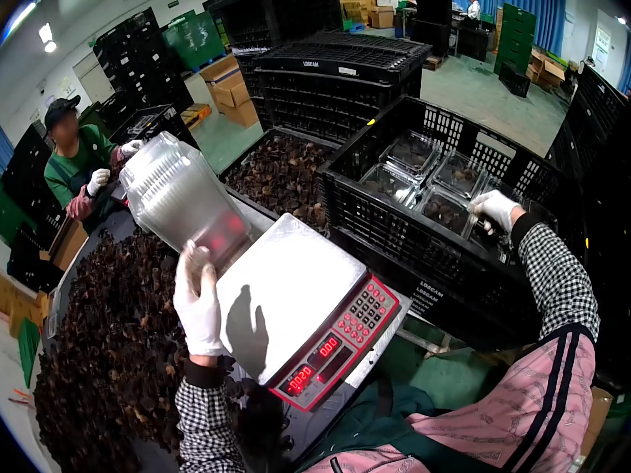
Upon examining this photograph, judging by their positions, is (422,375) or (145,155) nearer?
(145,155)

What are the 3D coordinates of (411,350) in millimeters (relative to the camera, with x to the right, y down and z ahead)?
(466, 558, 1021)

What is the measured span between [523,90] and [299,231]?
3.336 meters

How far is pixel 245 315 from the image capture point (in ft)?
1.393

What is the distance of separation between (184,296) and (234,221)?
306 millimetres

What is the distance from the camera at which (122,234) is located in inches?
29.67

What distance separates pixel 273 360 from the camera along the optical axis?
374mm

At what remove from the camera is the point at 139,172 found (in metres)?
0.456

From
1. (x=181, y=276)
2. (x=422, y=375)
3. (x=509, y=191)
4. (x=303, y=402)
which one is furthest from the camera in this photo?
(x=422, y=375)

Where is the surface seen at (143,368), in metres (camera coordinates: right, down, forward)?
(-0.426, 0.327, 0.416)

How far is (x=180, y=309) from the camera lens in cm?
28.6

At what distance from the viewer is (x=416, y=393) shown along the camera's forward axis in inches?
15.68

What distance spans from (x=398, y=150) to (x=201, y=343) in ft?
2.091

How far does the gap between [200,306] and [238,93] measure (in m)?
2.170

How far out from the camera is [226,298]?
445 millimetres

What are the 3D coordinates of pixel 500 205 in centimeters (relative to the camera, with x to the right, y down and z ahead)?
(35.0, -5.8, 35.9)

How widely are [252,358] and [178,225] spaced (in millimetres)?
313

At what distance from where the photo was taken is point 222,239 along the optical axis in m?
0.564

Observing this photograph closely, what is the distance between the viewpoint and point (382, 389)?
43.8 centimetres

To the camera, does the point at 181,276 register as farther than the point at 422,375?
No

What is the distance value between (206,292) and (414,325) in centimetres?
128.6

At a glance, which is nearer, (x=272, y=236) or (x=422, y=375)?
(x=272, y=236)

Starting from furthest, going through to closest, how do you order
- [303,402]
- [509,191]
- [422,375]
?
[422,375]
[509,191]
[303,402]
